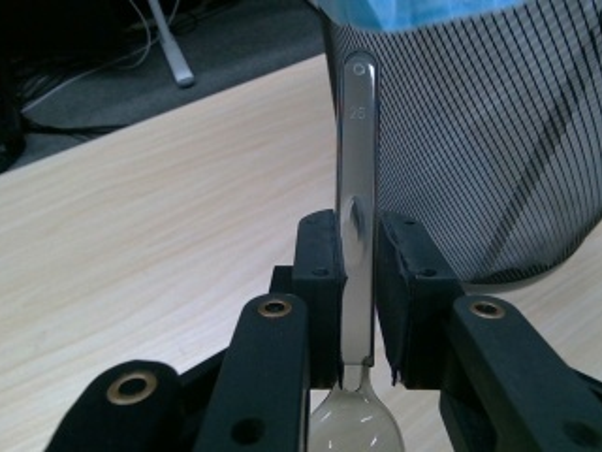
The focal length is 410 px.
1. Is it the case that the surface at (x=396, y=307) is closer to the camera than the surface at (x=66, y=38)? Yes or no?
Yes.
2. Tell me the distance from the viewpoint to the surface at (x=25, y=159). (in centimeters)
150.8 centimetres.
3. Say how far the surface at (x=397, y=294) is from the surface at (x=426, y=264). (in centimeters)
0.9 centimetres.
